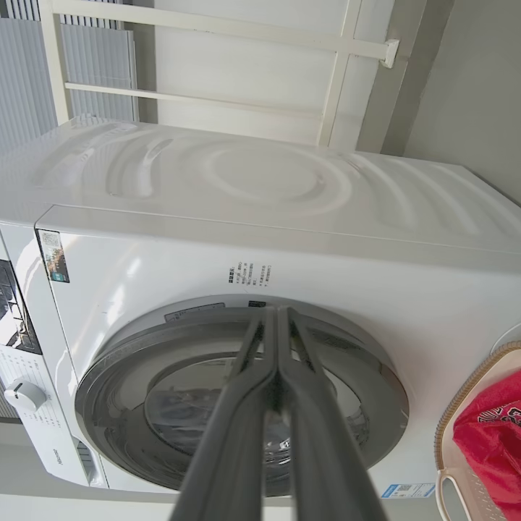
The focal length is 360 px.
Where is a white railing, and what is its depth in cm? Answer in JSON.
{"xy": [341, 42], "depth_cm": 101.9}
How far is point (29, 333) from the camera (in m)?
0.460
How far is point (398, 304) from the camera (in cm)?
42.6
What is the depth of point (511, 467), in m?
0.393
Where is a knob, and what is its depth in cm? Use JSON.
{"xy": [23, 395], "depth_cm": 51.0}
